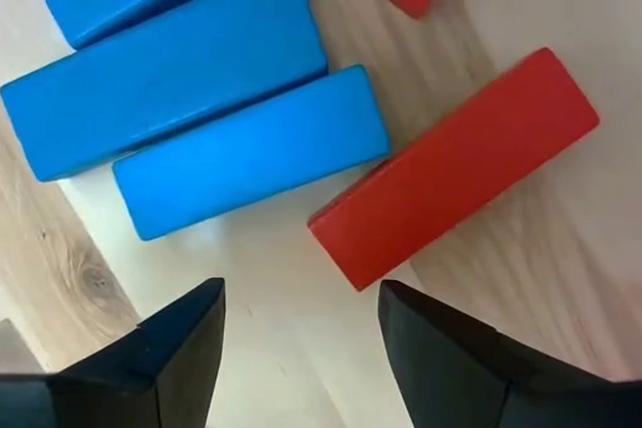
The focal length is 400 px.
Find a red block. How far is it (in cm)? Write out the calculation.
Pixel: (452, 168)
Edge pixels: (331, 256), (575, 82)
Apparent size = sqrt((575 - 331)^2 + (256 - 82)^2) = 300 px
Actual size: about 7.4 cm
Distance = focal length * actual size / apparent size = 400 * 7.4 / 300 = 9.9 cm
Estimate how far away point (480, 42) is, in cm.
11.2
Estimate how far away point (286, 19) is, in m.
0.10
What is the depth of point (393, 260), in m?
0.11
